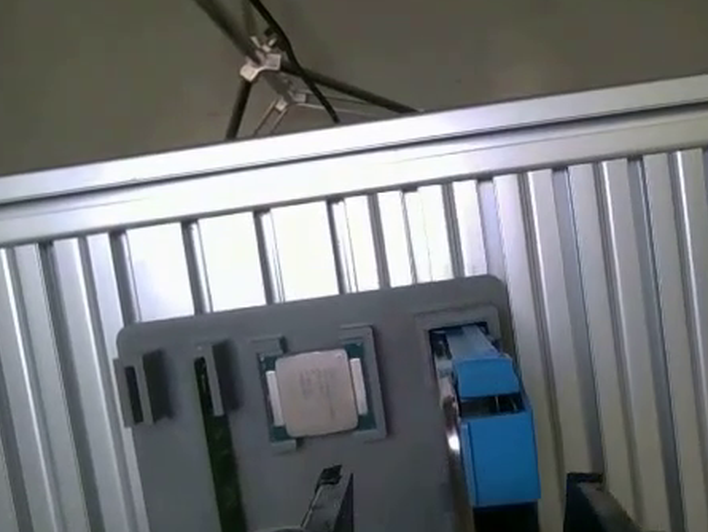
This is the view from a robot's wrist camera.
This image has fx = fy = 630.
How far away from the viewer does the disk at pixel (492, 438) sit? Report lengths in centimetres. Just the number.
17.6
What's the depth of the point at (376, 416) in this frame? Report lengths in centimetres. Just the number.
32.0
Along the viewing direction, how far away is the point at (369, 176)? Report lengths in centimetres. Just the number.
33.9
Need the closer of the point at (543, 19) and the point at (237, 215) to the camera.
point at (237, 215)
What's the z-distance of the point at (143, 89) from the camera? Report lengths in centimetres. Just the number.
120.4
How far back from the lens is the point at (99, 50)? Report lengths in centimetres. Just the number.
121.7
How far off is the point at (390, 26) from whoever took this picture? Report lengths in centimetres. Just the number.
115.3
